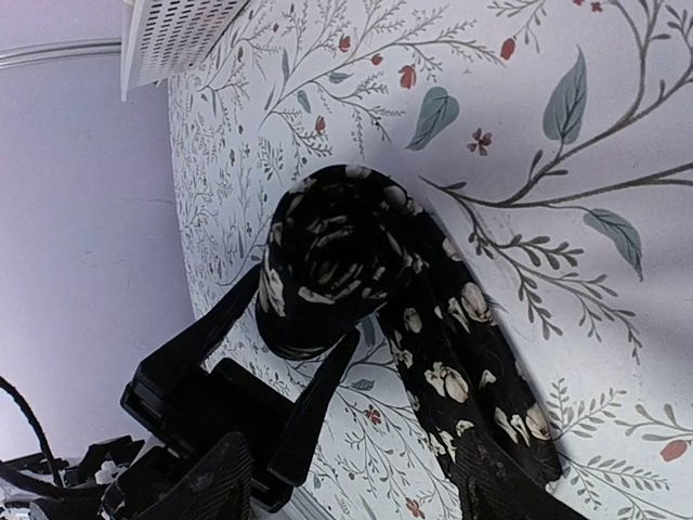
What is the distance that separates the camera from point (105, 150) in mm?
637

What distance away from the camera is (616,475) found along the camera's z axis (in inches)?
3.81

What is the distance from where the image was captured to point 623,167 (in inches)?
3.47

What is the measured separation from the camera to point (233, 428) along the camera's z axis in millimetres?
162

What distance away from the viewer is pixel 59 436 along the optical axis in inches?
23.36

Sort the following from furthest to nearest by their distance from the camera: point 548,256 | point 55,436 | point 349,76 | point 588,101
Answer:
point 55,436 → point 349,76 → point 548,256 → point 588,101

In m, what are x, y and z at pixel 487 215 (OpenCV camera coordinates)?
(0.054, -0.016, 0.135)

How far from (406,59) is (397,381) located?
167 mm

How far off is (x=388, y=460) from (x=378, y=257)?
15.3 centimetres

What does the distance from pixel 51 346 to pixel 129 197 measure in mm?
365

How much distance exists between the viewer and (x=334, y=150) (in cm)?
21.0

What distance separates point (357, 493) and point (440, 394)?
0.596 ft

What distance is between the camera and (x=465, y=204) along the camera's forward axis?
0.467 feet

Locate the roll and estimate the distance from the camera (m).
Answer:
(331, 255), 0.157 m

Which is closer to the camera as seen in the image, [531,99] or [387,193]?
[531,99]

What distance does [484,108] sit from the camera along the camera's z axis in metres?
0.125

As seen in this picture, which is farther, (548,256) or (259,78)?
(259,78)

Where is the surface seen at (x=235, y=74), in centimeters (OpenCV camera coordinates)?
(-11.0, -17.9, 31.9)
